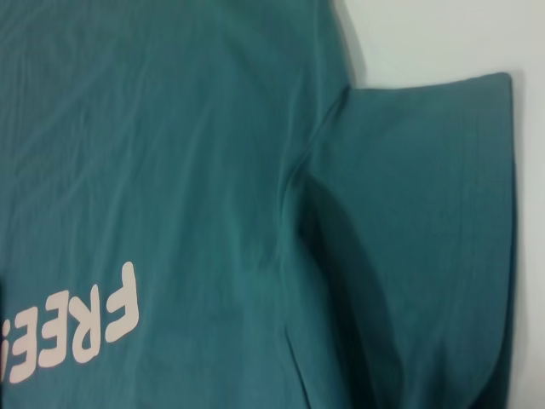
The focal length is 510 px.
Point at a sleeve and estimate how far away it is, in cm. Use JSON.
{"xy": [407, 233], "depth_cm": 23.1}
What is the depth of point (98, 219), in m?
0.39
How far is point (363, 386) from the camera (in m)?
0.22
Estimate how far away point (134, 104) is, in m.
0.40
